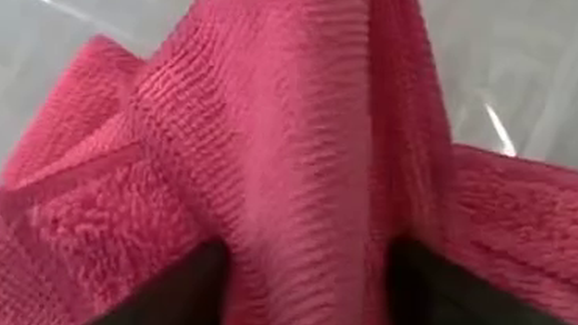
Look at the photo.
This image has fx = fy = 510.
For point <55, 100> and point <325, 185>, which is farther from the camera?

point <55, 100>

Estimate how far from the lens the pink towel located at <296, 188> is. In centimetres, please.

8

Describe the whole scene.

A pinkish-red, textured towel fills most of the view, with a raised fold running down the middle. Behind it is a shiny grey surface with bright reflections. Two dark, blurry shapes, likely the gripper's fingertips, appear at the bottom edge.

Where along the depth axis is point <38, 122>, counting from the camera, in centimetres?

11

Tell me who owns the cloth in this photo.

I can't tell who owns the cloth from this photo.

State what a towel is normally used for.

A towel is normally used for drying or wiping things.

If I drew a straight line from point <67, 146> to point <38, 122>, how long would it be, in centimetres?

1

